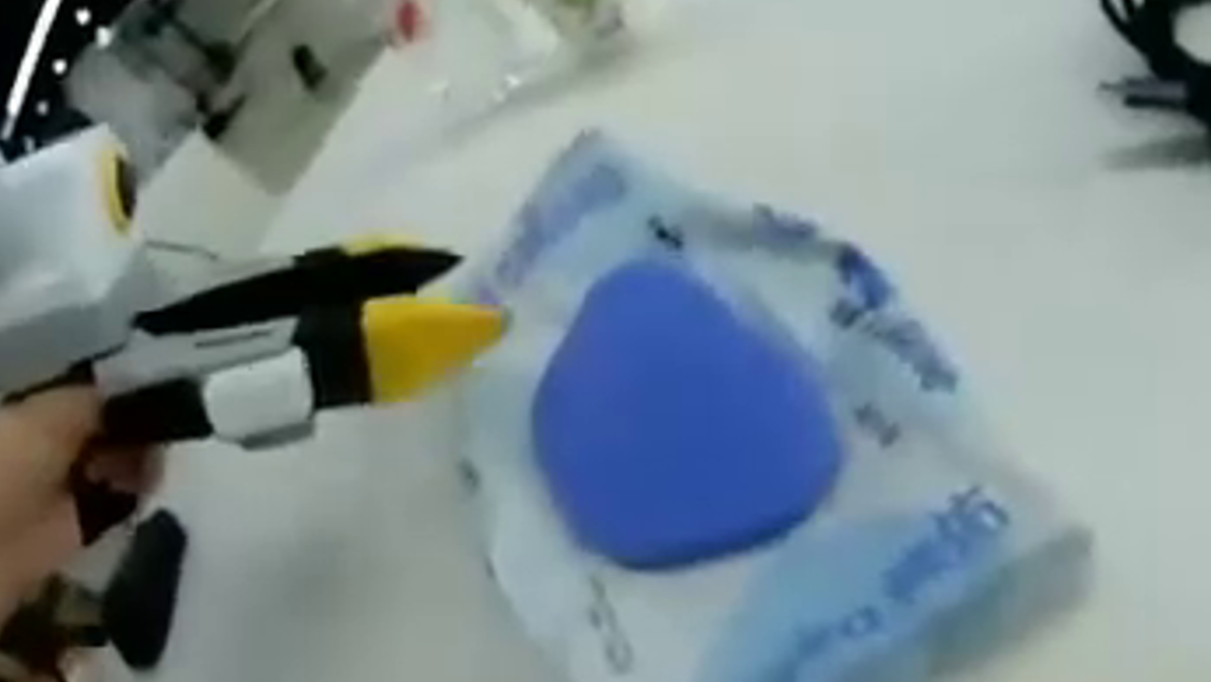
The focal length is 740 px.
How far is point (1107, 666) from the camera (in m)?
0.12
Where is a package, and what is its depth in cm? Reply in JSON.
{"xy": [715, 669], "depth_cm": 15.4}
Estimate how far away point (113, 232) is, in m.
0.16
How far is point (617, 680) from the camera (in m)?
0.16
